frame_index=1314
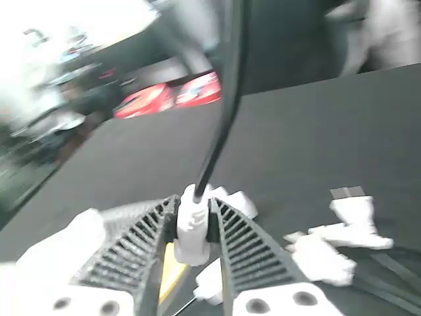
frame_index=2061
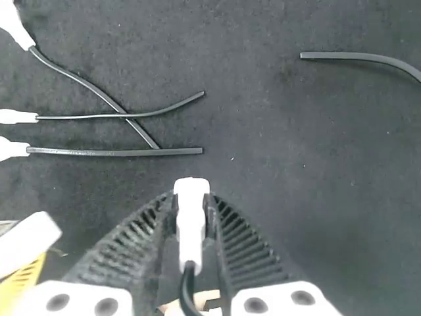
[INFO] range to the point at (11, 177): 23.5 cm
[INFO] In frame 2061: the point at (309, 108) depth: 22.4 cm
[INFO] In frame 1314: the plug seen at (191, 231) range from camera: 11.5 cm
